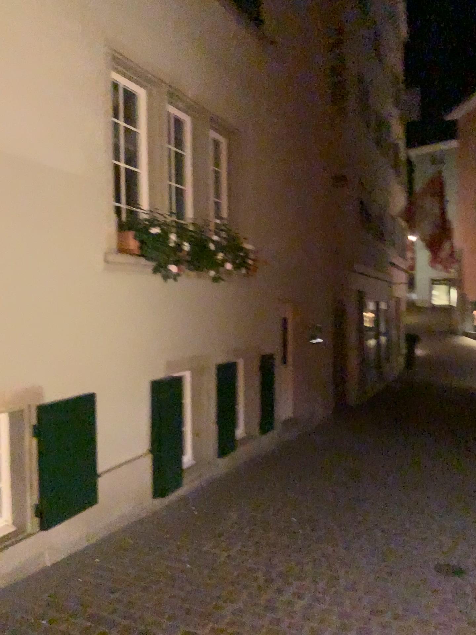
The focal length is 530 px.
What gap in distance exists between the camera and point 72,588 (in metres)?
3.23

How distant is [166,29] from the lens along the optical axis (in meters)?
4.97

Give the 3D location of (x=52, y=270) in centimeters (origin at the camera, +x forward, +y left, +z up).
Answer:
(357, 125, 27)

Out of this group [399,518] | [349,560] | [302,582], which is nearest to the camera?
[302,582]

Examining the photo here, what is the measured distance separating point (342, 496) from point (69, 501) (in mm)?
2534

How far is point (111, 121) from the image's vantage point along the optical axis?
4148 mm

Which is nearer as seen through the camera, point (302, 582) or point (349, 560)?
point (302, 582)

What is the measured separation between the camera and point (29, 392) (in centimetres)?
342

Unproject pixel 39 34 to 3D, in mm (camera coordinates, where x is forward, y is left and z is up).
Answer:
(3434, 1281, 1790)

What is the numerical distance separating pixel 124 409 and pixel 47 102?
234 cm

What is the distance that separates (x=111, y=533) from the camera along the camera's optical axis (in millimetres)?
4051

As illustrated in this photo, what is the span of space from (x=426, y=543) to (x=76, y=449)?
8.80 feet

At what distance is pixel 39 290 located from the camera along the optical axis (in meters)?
3.48

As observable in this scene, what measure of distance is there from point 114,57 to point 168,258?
1620 mm

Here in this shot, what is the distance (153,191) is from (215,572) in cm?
323

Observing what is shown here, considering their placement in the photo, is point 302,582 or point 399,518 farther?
point 399,518

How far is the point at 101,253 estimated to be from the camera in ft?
13.2

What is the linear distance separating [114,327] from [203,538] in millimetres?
1748

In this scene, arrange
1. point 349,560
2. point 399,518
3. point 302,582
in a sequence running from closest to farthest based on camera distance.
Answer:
point 302,582 < point 349,560 < point 399,518

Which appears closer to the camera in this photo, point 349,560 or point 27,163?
point 27,163

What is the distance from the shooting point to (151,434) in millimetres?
4512

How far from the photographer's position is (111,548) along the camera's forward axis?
3799 mm

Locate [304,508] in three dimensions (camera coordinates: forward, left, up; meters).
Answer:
(4.65, -0.60, -1.74)
